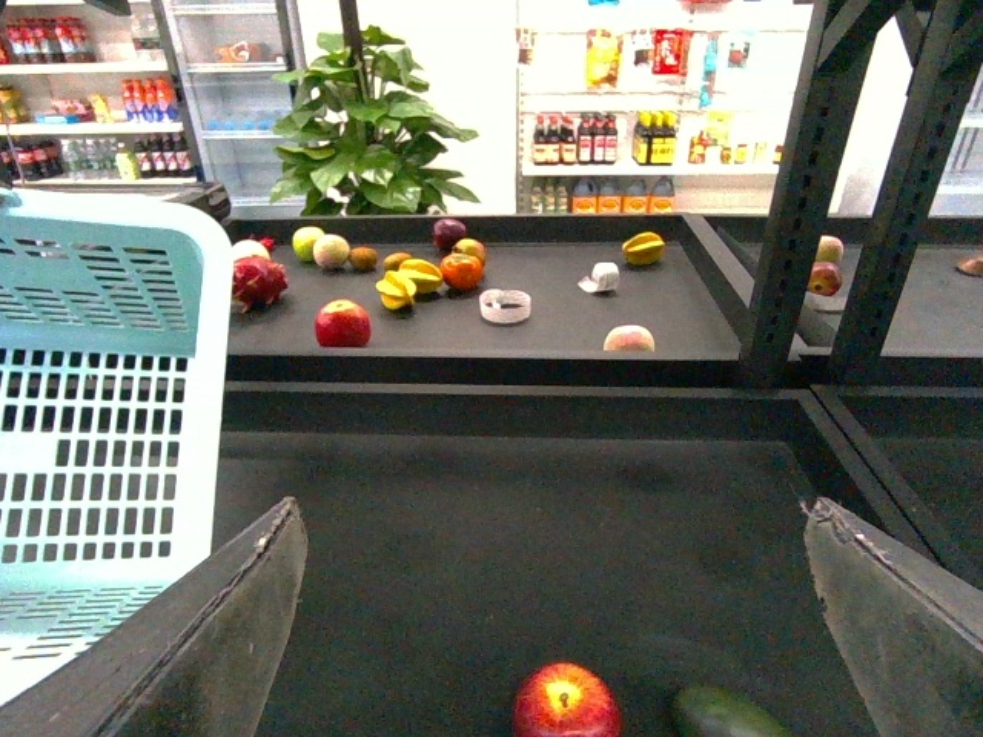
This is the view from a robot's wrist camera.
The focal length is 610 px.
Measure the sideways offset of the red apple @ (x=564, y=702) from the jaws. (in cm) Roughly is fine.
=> 4cm to the right
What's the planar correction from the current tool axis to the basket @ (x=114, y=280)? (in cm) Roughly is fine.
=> 27cm to the left and 8cm down
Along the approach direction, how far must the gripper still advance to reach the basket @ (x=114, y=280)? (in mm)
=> approx. 319mm
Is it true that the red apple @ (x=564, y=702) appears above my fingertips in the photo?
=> no
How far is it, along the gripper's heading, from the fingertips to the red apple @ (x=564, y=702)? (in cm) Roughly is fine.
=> approx. 19cm
